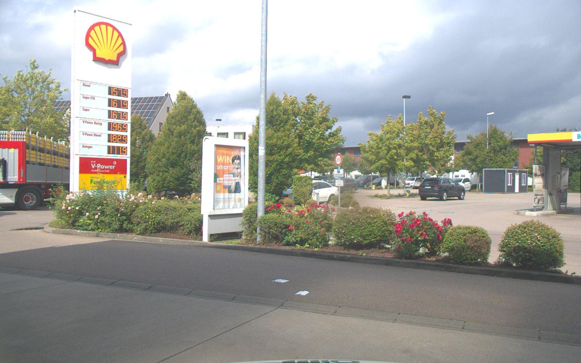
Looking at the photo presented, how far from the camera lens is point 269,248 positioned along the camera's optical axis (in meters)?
10.8

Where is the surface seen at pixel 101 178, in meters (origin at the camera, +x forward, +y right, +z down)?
(14.60, -5.80, 0.00)

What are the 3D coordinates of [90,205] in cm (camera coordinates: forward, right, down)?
(1462, -613, 78)

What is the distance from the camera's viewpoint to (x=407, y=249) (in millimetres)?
9296

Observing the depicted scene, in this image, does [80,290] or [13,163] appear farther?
[13,163]

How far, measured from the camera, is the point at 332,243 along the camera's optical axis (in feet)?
36.3

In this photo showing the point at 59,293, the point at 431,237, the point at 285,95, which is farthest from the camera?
the point at 285,95

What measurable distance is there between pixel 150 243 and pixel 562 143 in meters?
22.1

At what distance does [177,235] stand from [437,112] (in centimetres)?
3438

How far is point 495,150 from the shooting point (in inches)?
2168

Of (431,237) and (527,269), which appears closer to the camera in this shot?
(527,269)

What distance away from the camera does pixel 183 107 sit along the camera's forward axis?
108 feet

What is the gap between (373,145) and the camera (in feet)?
128

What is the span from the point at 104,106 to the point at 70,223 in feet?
14.3

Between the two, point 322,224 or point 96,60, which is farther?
point 96,60

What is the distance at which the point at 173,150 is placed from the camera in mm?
31876

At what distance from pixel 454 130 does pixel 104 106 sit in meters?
32.5

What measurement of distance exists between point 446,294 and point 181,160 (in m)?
27.1

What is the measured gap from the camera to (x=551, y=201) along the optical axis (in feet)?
80.9

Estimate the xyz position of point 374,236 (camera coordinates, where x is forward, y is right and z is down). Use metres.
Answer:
(10.19, 1.64, 1.15)

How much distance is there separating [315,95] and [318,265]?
2535 cm

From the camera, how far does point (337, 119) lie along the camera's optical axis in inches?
1232

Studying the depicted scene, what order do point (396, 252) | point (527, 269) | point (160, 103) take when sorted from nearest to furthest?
point (527, 269) → point (396, 252) → point (160, 103)
